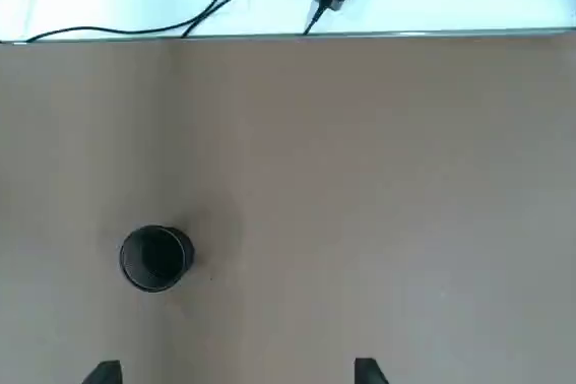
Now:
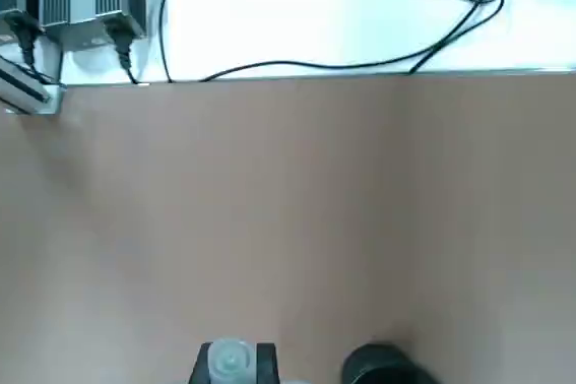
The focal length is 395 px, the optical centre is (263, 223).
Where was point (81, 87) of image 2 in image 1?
out of view
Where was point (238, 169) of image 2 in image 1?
[60, 112]
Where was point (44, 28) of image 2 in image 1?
out of view
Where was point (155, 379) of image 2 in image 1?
[12, 270]
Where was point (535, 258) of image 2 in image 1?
[263, 163]
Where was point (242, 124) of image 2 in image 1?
[60, 77]
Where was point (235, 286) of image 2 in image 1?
[65, 199]
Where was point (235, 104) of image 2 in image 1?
[53, 61]
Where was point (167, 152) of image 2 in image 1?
[2, 101]
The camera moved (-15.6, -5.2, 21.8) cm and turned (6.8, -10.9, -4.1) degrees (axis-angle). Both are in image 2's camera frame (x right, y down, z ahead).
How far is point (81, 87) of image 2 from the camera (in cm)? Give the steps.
Same point in image 1: out of view, so can't triangulate
Estimated depth ≈ 52.0 cm
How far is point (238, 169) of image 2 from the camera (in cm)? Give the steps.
Same point in image 1: (60, 112)
Lens distortion: small
Without the rotation = (60, 112) rotated by (-6.8, 10.9, 4.1) degrees = (157, 157)
Disparity in x = 157 - 238 = -81 px
Pixels from centre = 157 - 263 = -106 px
Depth = (focal length · move right - pixels from centre · move ahead) / disparity = (395 · (-15.6) - (-106) · 21.8) / (-81) = (-6162 - (-2310.8)) / (-81) = -3851.2 / (-81) = 47.5 cm
